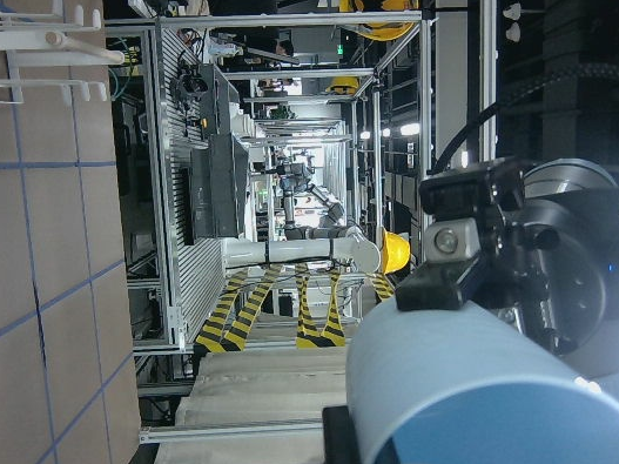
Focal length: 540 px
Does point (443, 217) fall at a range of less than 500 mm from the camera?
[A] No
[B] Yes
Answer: [B] Yes
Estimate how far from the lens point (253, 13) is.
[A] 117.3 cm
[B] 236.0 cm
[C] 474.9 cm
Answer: [B] 236.0 cm
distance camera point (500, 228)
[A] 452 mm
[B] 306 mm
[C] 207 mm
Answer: [C] 207 mm
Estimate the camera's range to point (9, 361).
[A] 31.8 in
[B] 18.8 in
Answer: [A] 31.8 in
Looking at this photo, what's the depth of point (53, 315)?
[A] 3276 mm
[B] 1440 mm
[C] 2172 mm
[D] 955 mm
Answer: [D] 955 mm
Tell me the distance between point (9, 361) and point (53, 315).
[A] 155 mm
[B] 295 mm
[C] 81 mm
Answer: [A] 155 mm
